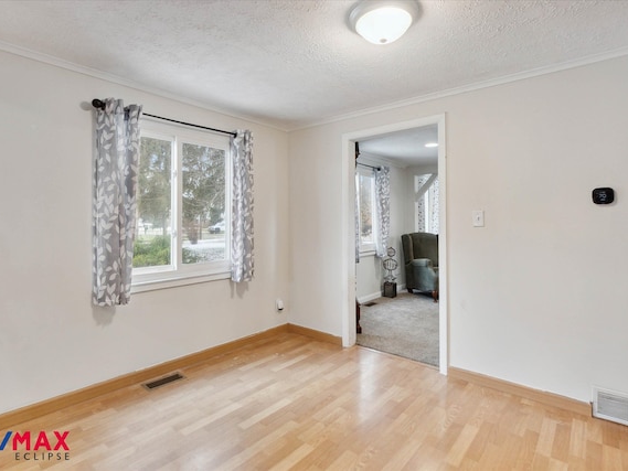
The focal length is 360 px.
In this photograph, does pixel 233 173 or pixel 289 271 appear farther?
pixel 289 271

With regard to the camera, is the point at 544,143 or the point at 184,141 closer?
the point at 544,143

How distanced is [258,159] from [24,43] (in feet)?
6.74

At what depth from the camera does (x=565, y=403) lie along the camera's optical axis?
2455 mm

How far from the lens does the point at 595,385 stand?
2.38 metres

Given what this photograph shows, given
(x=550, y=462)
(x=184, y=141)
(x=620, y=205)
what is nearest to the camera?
(x=550, y=462)

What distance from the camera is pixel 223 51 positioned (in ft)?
7.33

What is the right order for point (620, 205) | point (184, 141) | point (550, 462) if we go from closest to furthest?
point (550, 462)
point (620, 205)
point (184, 141)

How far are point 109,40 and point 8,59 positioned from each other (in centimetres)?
68

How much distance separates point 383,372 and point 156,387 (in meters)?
1.82

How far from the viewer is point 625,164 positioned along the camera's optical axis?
7.46ft

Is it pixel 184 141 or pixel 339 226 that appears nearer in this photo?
pixel 184 141

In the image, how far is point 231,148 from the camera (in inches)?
136

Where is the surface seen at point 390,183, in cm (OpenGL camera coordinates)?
(133, 91, -633)

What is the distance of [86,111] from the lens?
8.17 feet

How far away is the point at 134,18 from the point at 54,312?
6.24ft

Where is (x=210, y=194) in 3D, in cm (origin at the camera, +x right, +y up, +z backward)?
(-99, 39, -336)

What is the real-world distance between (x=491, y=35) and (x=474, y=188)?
43.0 inches

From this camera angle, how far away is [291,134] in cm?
408

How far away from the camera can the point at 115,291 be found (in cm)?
252

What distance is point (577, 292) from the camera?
2.44 metres

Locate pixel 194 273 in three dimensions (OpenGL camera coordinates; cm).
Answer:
(-108, -34, -321)

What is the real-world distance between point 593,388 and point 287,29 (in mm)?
2930
